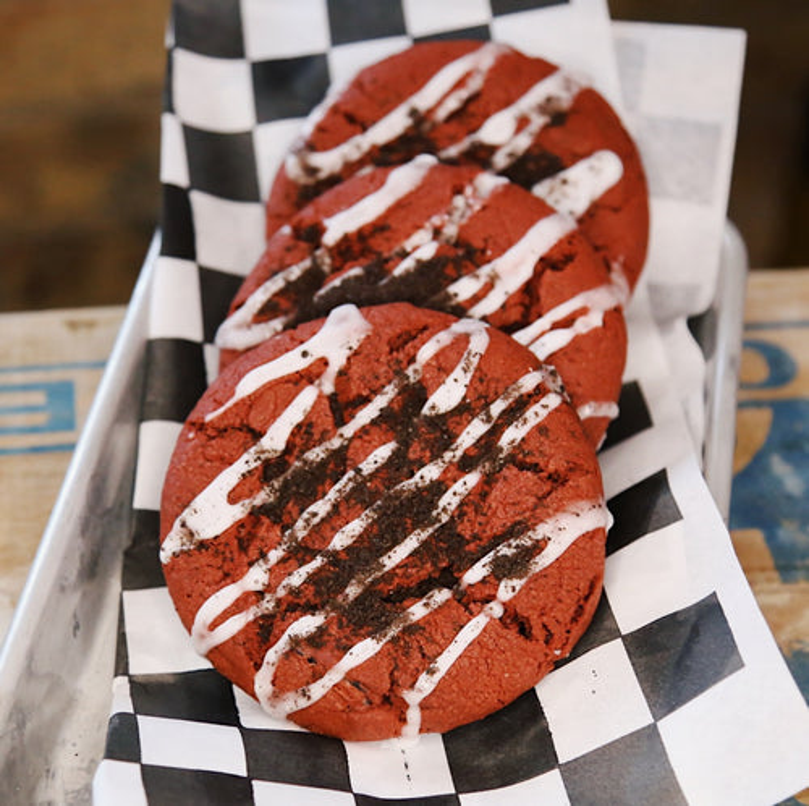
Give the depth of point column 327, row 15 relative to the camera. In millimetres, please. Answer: 426
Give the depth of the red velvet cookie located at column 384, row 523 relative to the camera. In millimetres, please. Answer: 328
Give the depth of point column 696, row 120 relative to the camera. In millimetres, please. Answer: 412
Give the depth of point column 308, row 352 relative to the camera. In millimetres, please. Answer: 340
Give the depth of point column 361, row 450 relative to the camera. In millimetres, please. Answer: 333
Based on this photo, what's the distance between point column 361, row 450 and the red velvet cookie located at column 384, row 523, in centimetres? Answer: 1.6
